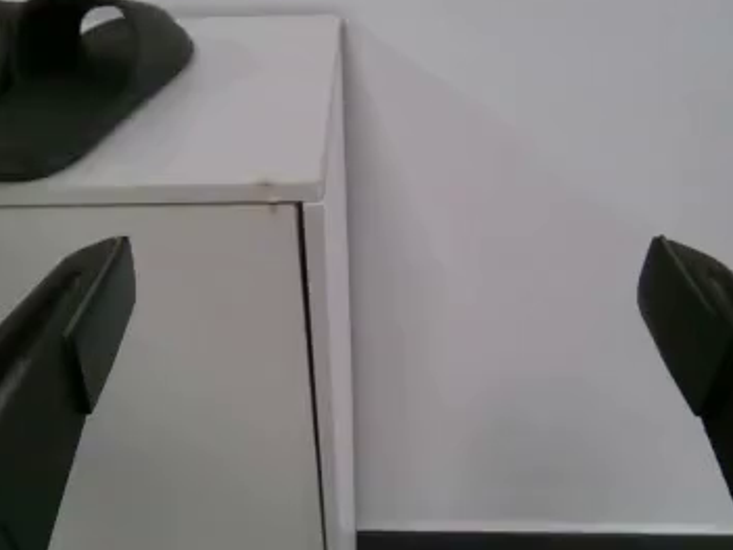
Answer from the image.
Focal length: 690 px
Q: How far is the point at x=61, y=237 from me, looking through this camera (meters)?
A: 0.41 m
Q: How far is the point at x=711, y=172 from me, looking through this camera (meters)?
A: 0.81 m
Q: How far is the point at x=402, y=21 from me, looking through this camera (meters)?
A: 0.68 m
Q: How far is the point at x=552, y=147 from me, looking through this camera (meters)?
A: 0.77 m
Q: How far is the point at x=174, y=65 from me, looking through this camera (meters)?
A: 0.51 m
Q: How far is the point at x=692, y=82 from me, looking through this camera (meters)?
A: 0.74 m
